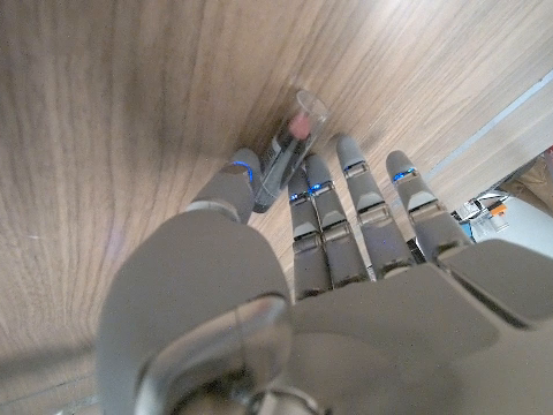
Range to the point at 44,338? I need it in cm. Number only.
20.3

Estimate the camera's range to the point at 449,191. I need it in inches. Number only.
12.6

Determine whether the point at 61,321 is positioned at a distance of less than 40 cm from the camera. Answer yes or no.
yes

